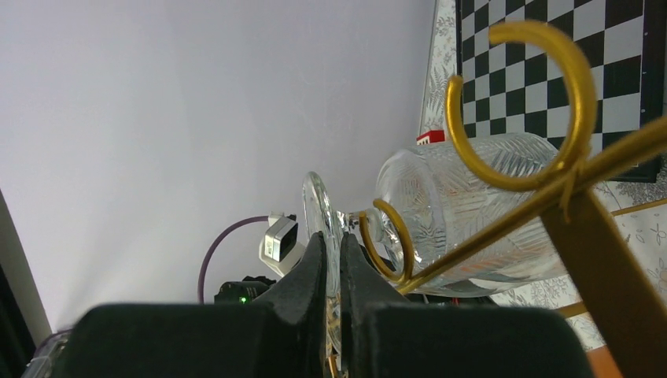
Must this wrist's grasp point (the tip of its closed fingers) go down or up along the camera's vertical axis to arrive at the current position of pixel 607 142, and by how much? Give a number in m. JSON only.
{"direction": "up", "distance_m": 0.071}

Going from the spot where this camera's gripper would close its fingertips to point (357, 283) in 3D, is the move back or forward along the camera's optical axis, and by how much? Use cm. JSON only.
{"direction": "back", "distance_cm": 6.4}

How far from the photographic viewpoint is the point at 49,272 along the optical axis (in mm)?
812

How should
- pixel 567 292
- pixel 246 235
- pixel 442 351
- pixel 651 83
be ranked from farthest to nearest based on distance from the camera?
pixel 246 235
pixel 567 292
pixel 651 83
pixel 442 351

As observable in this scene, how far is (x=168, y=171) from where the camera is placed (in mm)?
782

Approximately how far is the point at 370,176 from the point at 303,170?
183 mm

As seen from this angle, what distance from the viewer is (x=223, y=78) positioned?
732 mm

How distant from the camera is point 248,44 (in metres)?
0.717

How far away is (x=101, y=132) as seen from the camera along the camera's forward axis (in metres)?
0.718

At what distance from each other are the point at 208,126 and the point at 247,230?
0.923 feet

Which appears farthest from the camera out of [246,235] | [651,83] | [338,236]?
[246,235]

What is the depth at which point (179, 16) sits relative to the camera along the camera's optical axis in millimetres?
669

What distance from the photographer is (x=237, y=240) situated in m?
0.890

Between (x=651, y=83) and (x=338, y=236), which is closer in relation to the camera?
(x=338, y=236)

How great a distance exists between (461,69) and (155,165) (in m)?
0.673

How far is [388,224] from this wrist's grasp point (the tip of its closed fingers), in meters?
0.025

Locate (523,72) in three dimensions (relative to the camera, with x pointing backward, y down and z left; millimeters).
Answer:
(-460, -164, -255)

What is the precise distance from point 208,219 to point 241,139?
0.222 meters

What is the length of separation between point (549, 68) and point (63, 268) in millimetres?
1066

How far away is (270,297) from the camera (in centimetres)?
8.2

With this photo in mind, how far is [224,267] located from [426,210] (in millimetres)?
863

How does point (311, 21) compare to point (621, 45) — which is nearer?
point (621, 45)

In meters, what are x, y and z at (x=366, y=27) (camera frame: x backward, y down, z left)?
(-0.758, -0.369, -0.068)

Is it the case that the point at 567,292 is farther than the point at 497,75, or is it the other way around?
the point at 497,75

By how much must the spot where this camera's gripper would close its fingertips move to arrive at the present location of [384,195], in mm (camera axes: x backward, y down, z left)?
(-14, -17, -24)

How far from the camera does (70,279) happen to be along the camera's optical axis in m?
0.832

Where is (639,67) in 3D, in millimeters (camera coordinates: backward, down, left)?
(-325, -121, -292)
